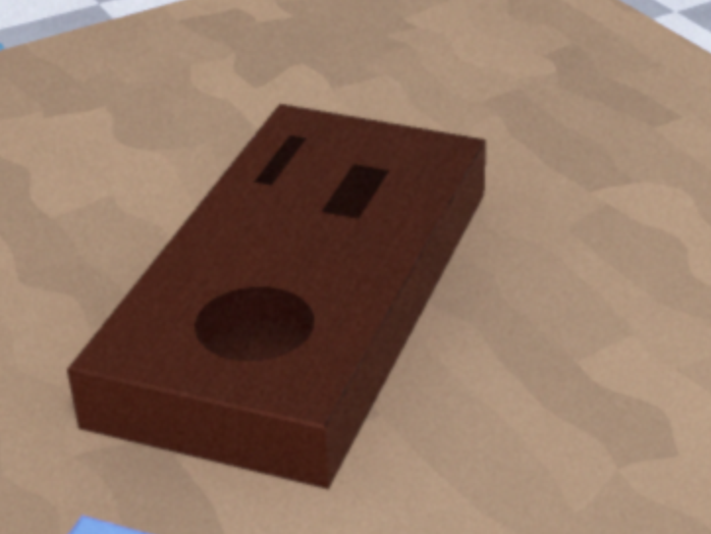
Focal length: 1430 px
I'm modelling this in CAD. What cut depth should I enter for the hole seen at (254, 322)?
about 0.009 m
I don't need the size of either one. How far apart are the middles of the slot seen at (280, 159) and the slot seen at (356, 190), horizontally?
about 0.021 m
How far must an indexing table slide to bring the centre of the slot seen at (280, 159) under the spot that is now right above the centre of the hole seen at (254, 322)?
about 0.057 m
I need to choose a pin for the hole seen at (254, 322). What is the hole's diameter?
about 0.023 m
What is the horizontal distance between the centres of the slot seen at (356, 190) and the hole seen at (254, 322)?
about 0.048 m
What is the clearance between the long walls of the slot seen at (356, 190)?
about 0.008 m
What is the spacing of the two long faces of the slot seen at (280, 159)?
about 0.004 m
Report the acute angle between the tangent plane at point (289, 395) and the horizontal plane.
about 0 degrees
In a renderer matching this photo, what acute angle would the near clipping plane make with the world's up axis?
about 37 degrees
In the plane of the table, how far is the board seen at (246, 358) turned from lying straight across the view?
about 70 degrees
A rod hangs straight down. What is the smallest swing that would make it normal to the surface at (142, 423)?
about 90 degrees
